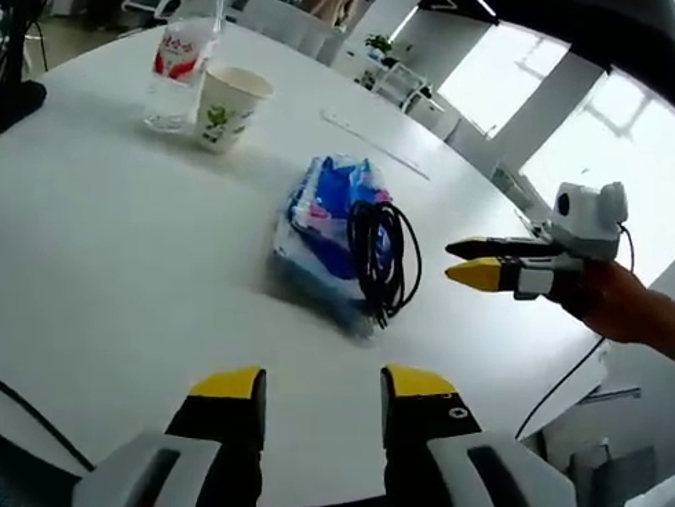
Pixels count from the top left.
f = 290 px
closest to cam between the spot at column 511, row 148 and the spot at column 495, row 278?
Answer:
spot at column 495, row 278
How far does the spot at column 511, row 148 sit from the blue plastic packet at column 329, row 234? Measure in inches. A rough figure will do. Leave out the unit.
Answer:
128
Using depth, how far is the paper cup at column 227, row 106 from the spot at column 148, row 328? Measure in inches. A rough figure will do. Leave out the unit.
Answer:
8
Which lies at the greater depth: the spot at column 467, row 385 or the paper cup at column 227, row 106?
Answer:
spot at column 467, row 385
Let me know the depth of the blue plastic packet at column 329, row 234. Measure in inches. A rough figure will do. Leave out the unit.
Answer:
10
